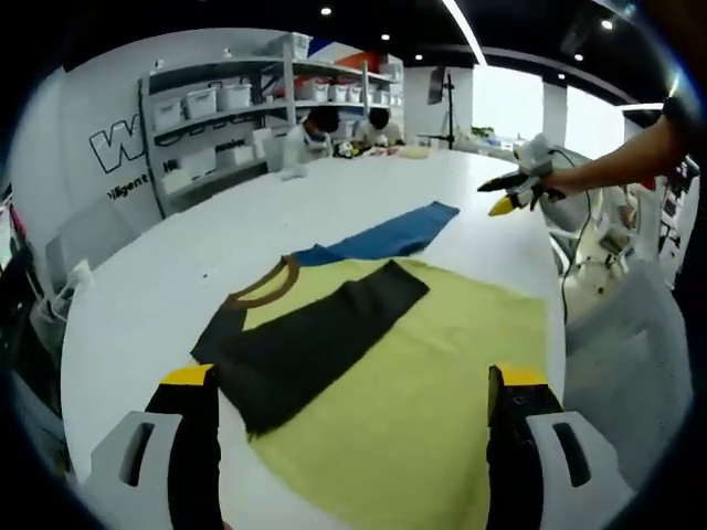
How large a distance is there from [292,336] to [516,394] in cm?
25.1

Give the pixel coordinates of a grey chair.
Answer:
(630, 353)

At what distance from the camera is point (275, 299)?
0.326m

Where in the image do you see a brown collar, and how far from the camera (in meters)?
(266, 289), 0.345 meters

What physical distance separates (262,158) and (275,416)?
2.380 metres

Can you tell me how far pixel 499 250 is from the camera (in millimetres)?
415

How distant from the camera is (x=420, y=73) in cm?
405.4

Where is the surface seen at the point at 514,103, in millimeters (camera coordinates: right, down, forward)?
(3476, -3583, 3405)

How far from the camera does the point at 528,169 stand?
32.4 centimetres

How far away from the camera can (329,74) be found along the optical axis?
269.3cm

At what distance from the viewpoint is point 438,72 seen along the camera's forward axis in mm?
1452

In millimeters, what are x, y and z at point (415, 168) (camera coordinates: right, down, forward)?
(268, -445, 1004)

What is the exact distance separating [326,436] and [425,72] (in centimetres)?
625.7

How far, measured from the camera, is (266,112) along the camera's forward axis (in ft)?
7.718

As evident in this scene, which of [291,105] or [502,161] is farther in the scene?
[291,105]

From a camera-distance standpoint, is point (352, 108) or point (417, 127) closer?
point (352, 108)

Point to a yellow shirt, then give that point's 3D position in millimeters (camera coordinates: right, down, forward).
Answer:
[442,364], at (94, 112, 232)

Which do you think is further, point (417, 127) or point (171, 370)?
point (417, 127)

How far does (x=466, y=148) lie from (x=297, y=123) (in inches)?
90.65

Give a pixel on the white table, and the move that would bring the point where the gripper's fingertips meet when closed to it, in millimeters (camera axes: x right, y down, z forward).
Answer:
(199, 276), offset (-310, -26, 261)

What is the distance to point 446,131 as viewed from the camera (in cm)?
201.0
